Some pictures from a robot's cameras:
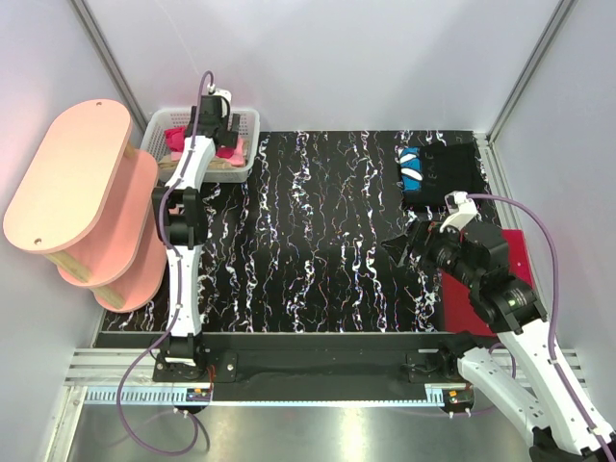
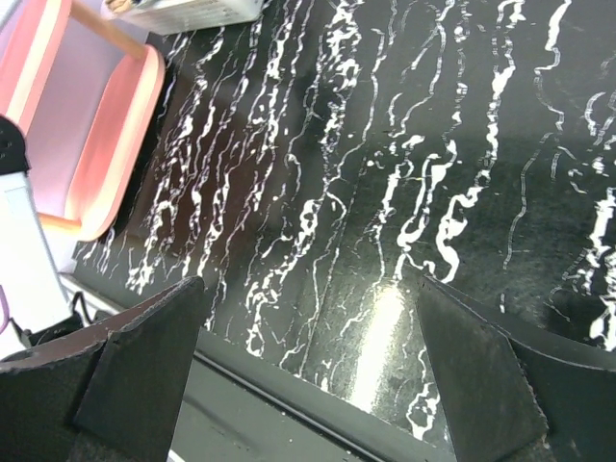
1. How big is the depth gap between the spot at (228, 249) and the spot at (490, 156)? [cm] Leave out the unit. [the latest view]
16.0
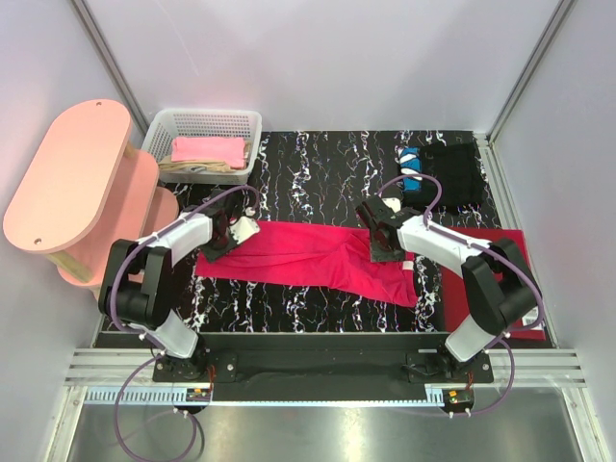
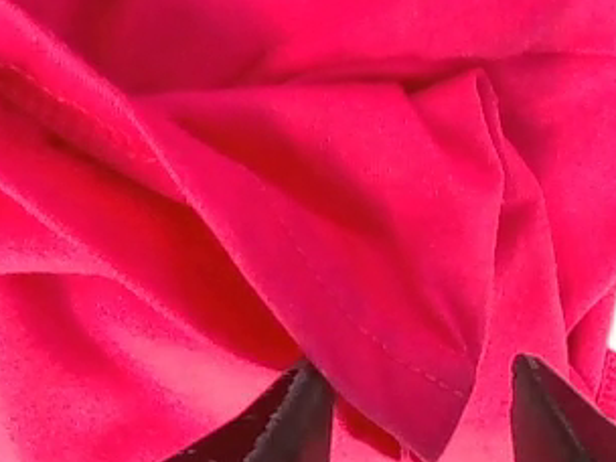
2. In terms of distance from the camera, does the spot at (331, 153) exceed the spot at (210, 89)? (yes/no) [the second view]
No
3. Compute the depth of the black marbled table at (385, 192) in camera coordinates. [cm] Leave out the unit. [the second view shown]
41.6
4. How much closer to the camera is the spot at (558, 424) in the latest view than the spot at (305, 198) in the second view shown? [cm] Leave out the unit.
37.2
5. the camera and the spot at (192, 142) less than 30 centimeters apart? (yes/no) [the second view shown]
No
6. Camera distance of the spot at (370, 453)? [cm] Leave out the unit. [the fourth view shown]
17.1
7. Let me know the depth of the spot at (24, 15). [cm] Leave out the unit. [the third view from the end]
60.2
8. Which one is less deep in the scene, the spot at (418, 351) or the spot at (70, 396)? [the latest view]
spot at (418, 351)
